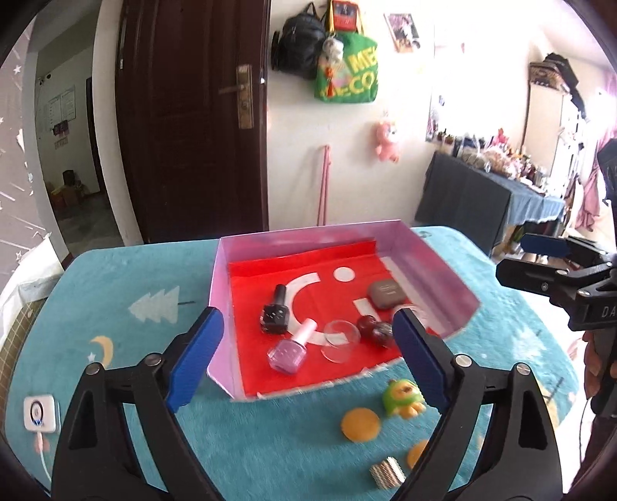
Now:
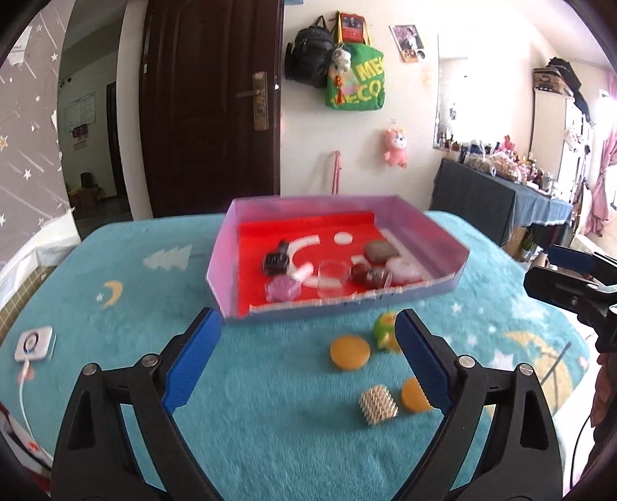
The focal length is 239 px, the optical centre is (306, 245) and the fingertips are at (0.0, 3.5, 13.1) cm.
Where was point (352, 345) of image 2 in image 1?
[362, 421]
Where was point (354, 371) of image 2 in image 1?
[365, 442]
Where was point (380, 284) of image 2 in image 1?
[388, 343]
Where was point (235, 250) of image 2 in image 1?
[228, 297]
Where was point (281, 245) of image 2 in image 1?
[278, 293]
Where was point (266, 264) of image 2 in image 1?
[265, 320]
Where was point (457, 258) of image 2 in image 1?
[466, 299]
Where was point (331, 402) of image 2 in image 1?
[344, 469]
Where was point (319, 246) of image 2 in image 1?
[319, 285]
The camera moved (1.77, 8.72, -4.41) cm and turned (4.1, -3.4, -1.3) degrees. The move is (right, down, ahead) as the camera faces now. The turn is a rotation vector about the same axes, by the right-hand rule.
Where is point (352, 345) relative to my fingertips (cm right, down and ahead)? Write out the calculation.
Same point in image 1: (362, 421)
Lens distortion: too large to triangulate
Depth ~ 20.9 cm
Right of the camera ~ 4.4 cm
Down from the camera ~ 9.5 cm
From the fingertips = (right, down, depth) - fingertips = (4.4, 9.5, 20.9) - (0.0, 3.5, 13.1) = (4.4, 6.0, 7.8) cm
Would closing now pinch that exact spot? no
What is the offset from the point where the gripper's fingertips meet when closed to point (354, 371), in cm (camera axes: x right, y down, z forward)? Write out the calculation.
Same point in image 1: (365, 442)
Lens distortion: too large to triangulate
Depth ~ 20.0 cm
Right of the camera ~ 4.5 cm
Down from the camera ~ 11.9 cm
From the fingertips = (right, down, depth) - fingertips = (4.5, 11.9, 20.0) - (0.0, 3.5, 13.1) = (4.5, 8.4, 6.9) cm
Would closing now pinch that exact spot? no
